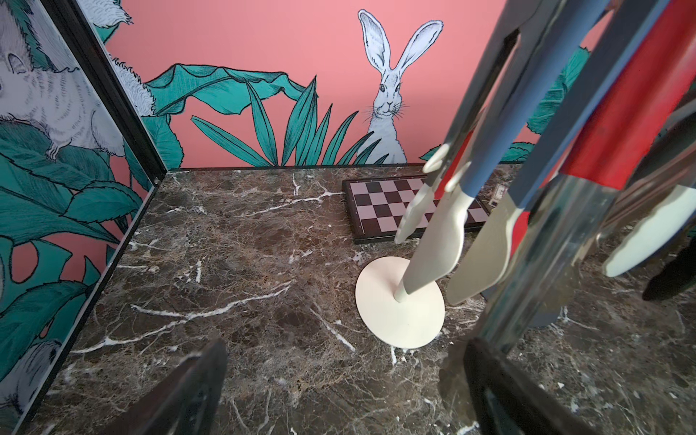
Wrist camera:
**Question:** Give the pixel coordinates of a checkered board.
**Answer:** 376,205

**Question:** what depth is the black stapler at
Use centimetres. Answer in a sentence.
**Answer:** I'd need a view that shows the black stapler, and this one doesn't.

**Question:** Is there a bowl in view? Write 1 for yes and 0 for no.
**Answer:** 0

